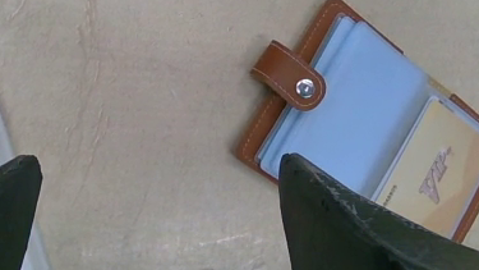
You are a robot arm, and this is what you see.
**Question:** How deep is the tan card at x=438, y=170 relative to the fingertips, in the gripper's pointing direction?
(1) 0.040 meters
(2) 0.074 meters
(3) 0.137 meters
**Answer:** (2) 0.074 meters

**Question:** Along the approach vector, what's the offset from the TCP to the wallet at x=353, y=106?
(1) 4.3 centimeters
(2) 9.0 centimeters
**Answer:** (2) 9.0 centimeters

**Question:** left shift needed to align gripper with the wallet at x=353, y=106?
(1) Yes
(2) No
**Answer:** (2) No

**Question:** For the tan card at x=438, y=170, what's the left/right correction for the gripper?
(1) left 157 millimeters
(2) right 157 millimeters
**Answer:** (2) right 157 millimeters

